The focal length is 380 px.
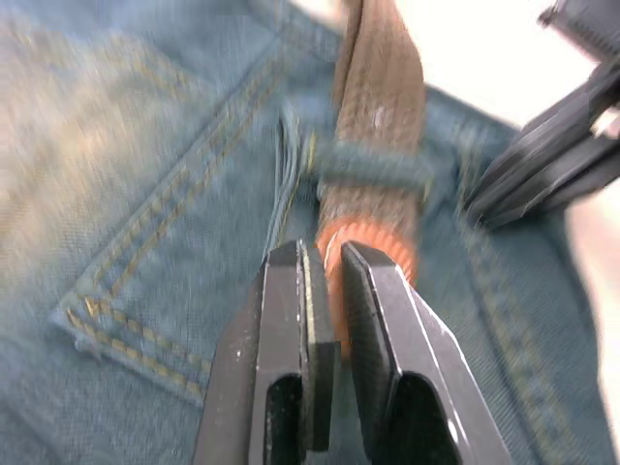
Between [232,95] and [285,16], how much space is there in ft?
0.178

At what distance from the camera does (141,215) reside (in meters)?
0.102

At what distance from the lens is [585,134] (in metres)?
0.128

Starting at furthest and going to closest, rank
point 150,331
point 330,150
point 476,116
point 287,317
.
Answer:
1. point 476,116
2. point 330,150
3. point 150,331
4. point 287,317

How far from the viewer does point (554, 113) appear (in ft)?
0.439

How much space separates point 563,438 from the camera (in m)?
0.100

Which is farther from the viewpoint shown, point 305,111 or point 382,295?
point 305,111

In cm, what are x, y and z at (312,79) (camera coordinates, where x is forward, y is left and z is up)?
(14.7, -0.1, 5.8)

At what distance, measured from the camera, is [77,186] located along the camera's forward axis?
0.102m

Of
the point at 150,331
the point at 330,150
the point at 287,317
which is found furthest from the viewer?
the point at 330,150

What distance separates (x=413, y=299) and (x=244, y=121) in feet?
0.284

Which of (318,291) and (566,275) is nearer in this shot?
(318,291)

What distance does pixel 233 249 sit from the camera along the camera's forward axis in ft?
0.352

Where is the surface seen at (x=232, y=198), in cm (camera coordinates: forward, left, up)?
(11.4, 2.3, 1.0)

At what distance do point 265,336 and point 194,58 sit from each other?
0.114 metres

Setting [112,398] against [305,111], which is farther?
[305,111]

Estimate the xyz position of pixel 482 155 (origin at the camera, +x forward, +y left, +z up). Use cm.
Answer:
(15.6, -7.1, 3.1)

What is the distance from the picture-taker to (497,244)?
137 mm

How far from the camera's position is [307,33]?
0.159m

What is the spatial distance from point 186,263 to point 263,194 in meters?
0.033

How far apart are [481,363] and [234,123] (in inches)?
4.20

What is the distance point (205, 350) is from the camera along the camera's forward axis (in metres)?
0.091

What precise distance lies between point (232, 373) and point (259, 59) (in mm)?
123
